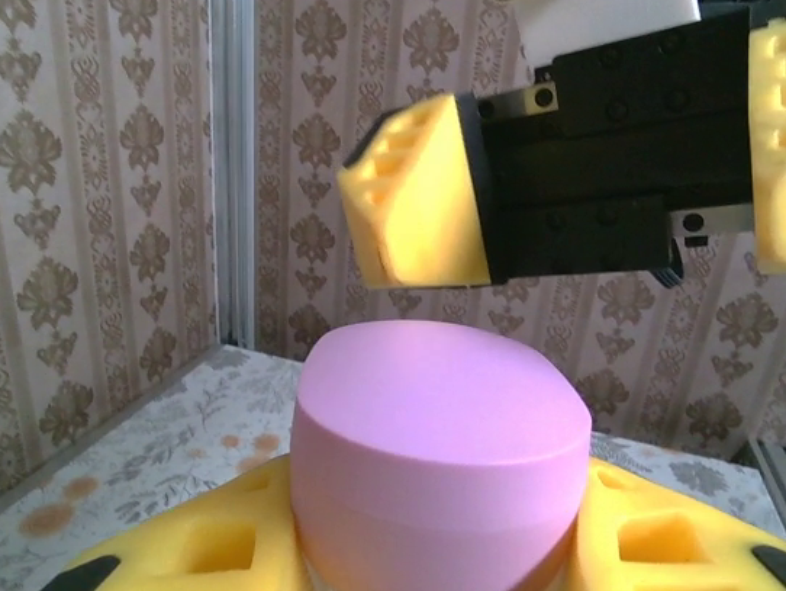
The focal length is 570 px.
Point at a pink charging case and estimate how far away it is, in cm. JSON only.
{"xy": [438, 453], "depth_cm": 6.0}
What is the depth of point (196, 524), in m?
0.07
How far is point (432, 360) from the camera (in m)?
0.08
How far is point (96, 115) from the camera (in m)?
0.56
